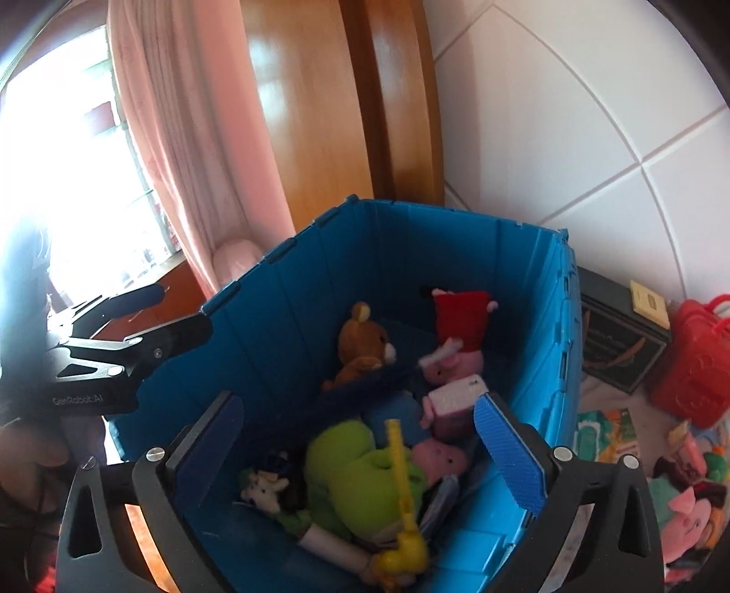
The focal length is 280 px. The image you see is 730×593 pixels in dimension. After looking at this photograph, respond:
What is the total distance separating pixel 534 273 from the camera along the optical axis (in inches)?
16.06

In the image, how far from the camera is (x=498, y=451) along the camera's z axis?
86 millimetres

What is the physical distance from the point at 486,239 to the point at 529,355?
211 mm

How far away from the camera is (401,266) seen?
21.97 inches

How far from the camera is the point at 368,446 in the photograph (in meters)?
0.358

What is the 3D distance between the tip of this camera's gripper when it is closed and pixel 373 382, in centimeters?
29.4

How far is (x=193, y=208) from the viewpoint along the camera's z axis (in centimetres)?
92.0

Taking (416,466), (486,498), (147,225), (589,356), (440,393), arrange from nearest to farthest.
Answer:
1. (486,498)
2. (416,466)
3. (440,393)
4. (589,356)
5. (147,225)

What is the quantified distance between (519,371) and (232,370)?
0.403 metres

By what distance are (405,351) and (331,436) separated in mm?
269

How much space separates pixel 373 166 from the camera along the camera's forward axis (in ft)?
1.698

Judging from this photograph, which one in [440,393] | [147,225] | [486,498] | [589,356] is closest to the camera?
[486,498]

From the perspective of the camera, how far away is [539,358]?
25.6 centimetres

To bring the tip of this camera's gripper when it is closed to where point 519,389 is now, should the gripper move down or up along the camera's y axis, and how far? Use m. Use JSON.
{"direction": "down", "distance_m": 0.061}

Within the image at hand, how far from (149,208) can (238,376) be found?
1.233 meters

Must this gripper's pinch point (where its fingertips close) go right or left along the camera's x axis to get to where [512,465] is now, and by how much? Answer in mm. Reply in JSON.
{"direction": "right", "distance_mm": 51}

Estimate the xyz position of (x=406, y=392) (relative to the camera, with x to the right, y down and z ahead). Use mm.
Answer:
(76, 132, 438)

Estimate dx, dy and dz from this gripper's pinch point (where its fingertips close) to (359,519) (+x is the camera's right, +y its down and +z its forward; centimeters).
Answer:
(-0.1, 22.1, 14.8)

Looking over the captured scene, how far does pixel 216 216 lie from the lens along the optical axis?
109.8 centimetres

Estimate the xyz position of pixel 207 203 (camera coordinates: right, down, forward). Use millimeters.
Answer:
(-673, -474, 1041)

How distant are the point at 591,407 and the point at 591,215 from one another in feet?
1.281

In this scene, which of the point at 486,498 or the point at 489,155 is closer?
the point at 486,498

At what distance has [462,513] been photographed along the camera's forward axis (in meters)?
0.252

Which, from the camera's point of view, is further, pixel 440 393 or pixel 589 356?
pixel 589 356

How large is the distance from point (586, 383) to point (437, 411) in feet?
1.251

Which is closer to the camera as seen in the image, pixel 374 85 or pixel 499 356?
pixel 374 85

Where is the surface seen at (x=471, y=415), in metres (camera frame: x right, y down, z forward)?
(0.165, 0.155, 0.374)
